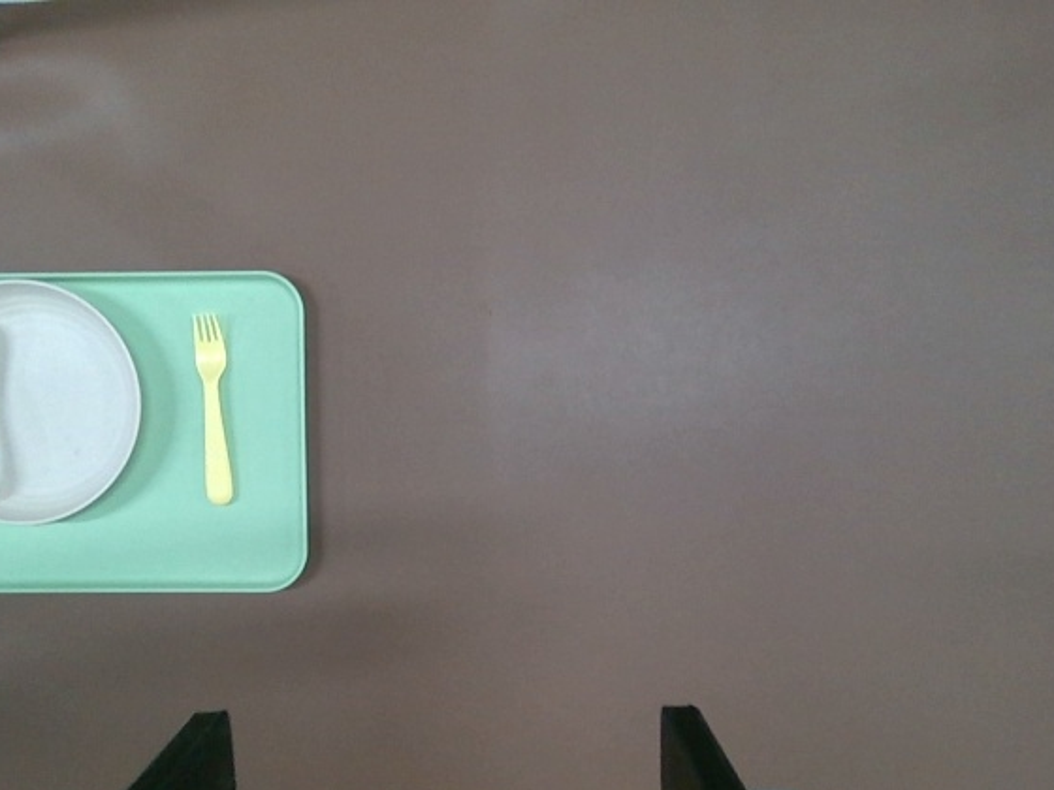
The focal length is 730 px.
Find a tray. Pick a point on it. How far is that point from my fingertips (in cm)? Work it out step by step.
Where the fingertips would meet: at (447, 719), depth ≈ 16.4 cm
Tray: at (256, 546), depth ≈ 60.8 cm
Forward = object depth - fingertip depth = 60.8 - 16.4 = 44.4 cm
Right of the fingertips ≈ -18.9 cm
Down from the fingertips ≈ 1.7 cm
Straight-line distance = √(forward² + right² + down²) = √(44.4² + (-18.9)² + 1.7²) = 48.3 cm
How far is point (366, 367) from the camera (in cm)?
60.6
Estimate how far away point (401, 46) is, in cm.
59.4
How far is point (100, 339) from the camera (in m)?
0.60
